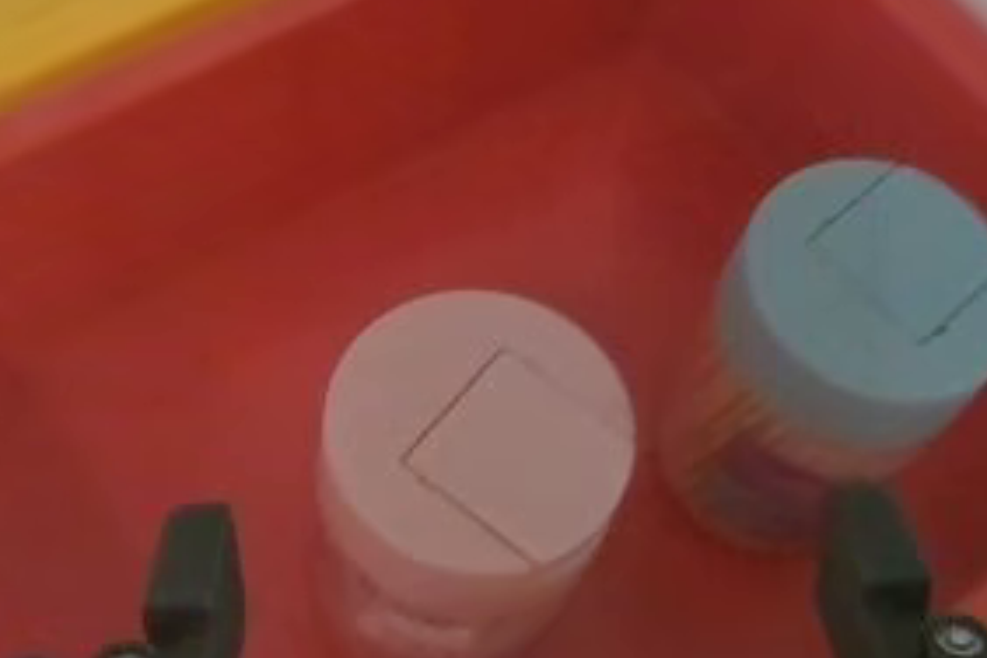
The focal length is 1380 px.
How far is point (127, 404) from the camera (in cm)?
29.7
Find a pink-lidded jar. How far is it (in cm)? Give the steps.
Location: (474, 418)
Opposite edges: (320, 493), (624, 493)
Size in pixels = 624 - 320 = 304 px
True size: about 4.7 cm
Distance = focal length * true size / size in pixels = 1380 * 4.7 / 304 = 21.3 cm
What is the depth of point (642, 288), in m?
0.324
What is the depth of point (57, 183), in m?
0.261
